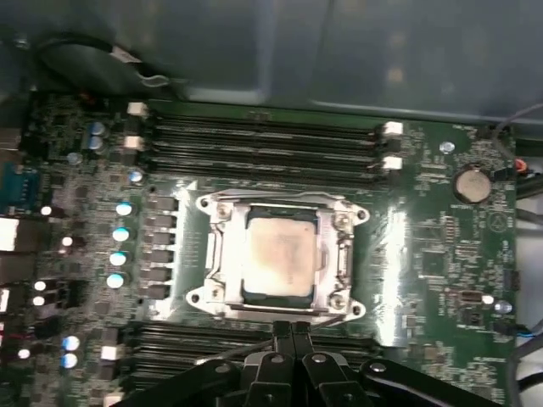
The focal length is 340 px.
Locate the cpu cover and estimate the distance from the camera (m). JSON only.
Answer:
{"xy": [344, 254], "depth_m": 0.194}

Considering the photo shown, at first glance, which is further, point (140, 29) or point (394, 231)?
point (394, 231)

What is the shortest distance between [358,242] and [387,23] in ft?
0.39

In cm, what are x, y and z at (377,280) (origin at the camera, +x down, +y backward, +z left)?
(4.3, -19.8, -6.4)

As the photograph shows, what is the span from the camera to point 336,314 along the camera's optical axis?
0.19 m

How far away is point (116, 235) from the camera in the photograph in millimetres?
191

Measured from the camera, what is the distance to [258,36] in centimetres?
14.5

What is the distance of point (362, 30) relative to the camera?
0.13m

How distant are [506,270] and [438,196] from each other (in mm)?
59

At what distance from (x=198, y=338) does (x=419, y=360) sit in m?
0.13

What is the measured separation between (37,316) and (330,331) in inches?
6.61

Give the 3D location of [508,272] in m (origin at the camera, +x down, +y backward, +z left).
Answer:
(0.039, -0.197, -0.141)

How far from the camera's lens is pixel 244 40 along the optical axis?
0.488 ft

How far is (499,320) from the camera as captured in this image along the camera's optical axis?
0.20 m

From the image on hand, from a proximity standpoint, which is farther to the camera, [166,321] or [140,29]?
[166,321]

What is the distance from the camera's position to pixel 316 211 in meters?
0.20

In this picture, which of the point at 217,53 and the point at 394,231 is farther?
the point at 394,231

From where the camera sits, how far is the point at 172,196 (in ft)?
0.66
